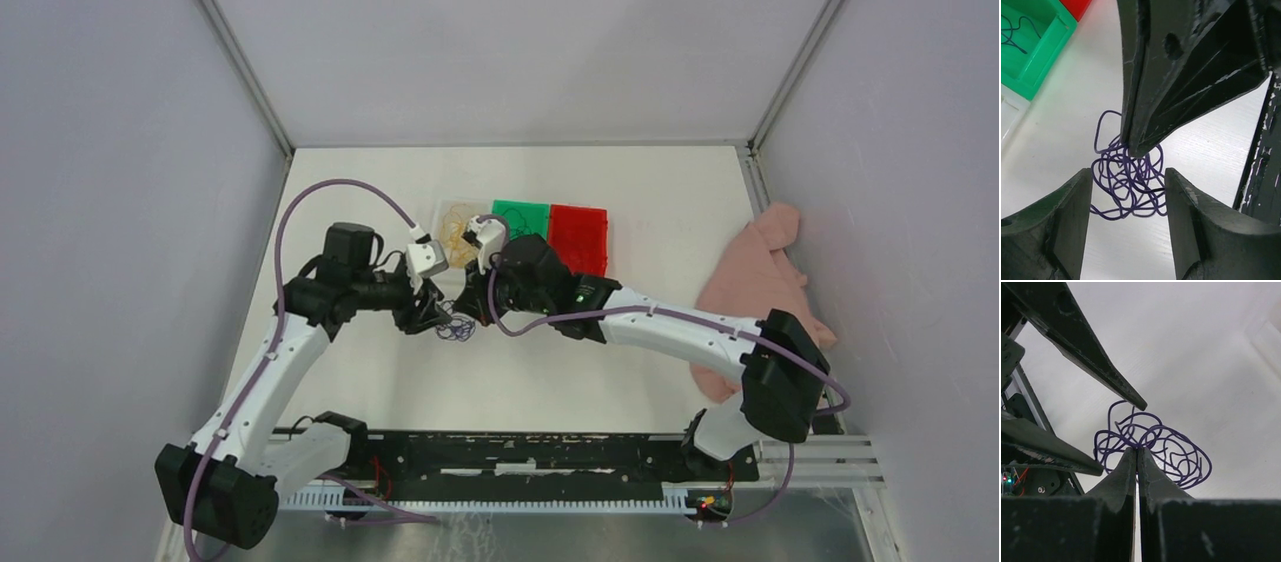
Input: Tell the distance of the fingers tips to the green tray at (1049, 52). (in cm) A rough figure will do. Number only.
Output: 23
